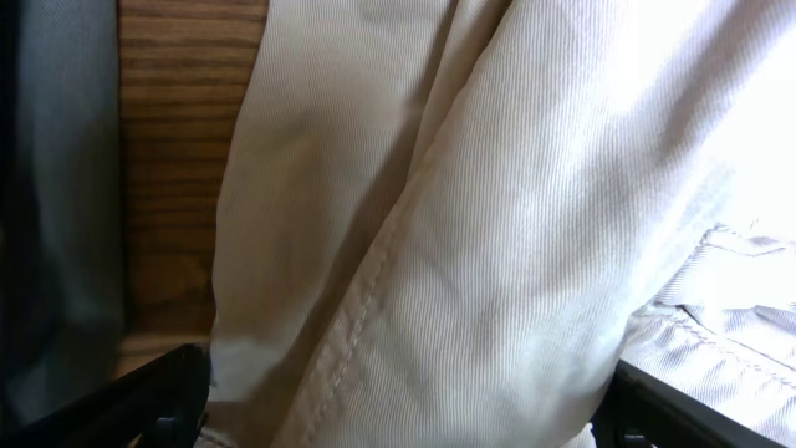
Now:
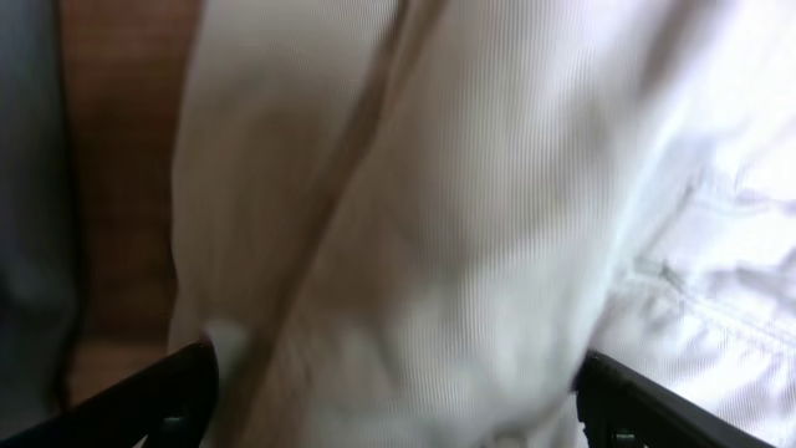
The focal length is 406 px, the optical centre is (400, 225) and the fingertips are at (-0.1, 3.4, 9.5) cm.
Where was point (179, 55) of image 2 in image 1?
[225, 97]
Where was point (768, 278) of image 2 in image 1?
[786, 321]
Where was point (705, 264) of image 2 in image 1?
[721, 300]
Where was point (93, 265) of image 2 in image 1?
[139, 290]
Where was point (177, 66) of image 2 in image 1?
[223, 108]
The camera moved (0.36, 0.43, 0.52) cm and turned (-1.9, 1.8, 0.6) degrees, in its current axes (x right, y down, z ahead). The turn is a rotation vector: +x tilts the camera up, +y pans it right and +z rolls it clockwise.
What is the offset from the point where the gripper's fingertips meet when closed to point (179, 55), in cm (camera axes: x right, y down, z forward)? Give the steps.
In image 1: (225, 97)
Lens distortion: small
With the camera's turn undone = (225, 97) rotated by (1.9, -1.8, -0.6) degrees = (206, 82)
Shift in x = 206 - 179 = 27 px
Pixels from centre = 206 - 400 = -194 px
Depth = (focal length * move right - pixels from centre * move ahead) / shift = (406 * 0.36 - (-194) * 0.52) / 27 = (146.16 - (-100.88)) / 27 = 247.04 / 27 = 9.1 cm
Right of the camera = (x - centre x) * depth / focal length = (179 - 400) * 9.1 / 406 = -5.0 cm
Down from the camera = (y - centre y) * depth / focal length = (55 - 225) * 9.1 / 406 = -3.8 cm
Offset = (right, down, depth) - fingertips = (-5.0, -3.8, 9.1) - (-0.1, 3.4, 9.5) = (-4.9, -7.2, -0.4) cm
Would the fingertips close on that exact spot? no
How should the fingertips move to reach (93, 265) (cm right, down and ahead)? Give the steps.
In image 1: (139, 290)
Lens distortion: small
With the camera's turn undone = (139, 290) rotated by (1.9, -1.8, -0.6) degrees = (123, 280)
Shift in x = 123 - 93 = 30 px
Pixels from centre = 123 - 400 = -277 px
Depth = (focal length * move right - pixels from centre * move ahead) / shift = (406 * 0.36 - (-277) * 0.52) / 30 = (146.16 - (-144.04)) / 30 = 290.2 / 30 = 9.7 cm
Right of the camera = (x - centre x) * depth / focal length = (93 - 400) * 9.7 / 406 = -7.3 cm
Down from the camera = (y - centre y) * depth / focal length = (265 - 225) * 9.7 / 406 = 1.0 cm
Offset = (right, down, depth) - fingertips = (-7.3, 1.0, 9.7) - (-0.1, 3.4, 9.5) = (-7.2, -2.4, 0.2) cm
Would the fingertips close on that exact spot? no
